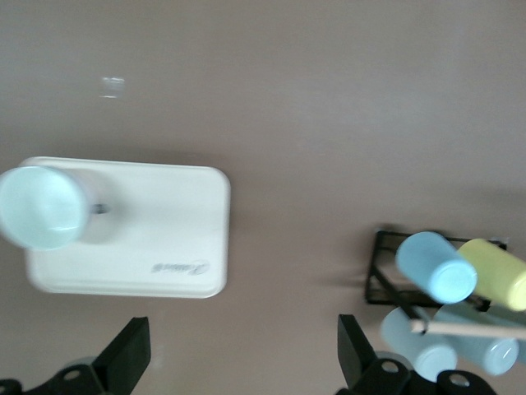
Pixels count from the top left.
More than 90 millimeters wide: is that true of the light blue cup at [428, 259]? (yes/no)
no
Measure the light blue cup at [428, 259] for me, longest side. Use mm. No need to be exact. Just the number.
106
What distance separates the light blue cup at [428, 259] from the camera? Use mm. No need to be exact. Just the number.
409
